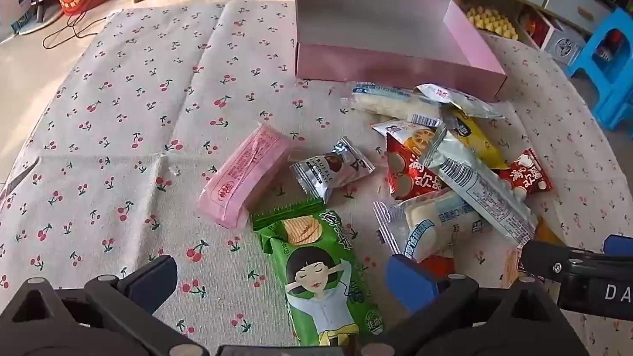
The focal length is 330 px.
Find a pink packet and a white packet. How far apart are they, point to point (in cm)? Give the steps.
Pink packet: pixel (251, 167), depth ≈ 23.8 cm
White packet: pixel (476, 108), depth ≈ 26.0 cm
Gap in the image plane ≈ 21.3 cm
Depth gap = 26.0 − 23.8 = 2.2 cm
Straight-line distance = √(gap in the image plane² + depth gap²) = √(21.3² + 2.2²) = 21.4 cm
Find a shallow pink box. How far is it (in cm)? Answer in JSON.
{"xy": [357, 29], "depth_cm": 39.7}
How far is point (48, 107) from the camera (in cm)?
31.9
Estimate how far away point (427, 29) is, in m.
0.416
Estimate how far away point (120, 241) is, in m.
0.233
